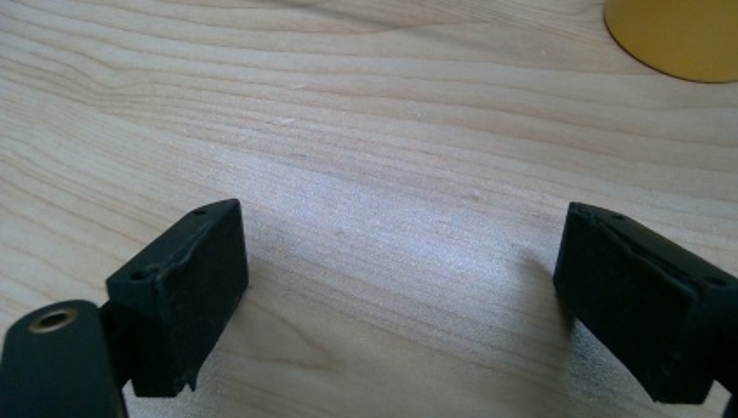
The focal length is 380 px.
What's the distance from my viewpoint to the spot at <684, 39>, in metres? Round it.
0.12 metres
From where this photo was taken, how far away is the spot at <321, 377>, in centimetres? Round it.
9 centimetres
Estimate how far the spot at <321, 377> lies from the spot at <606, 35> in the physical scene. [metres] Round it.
0.16 metres
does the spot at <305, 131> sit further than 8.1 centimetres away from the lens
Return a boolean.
true
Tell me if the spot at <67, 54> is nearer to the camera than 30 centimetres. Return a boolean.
true
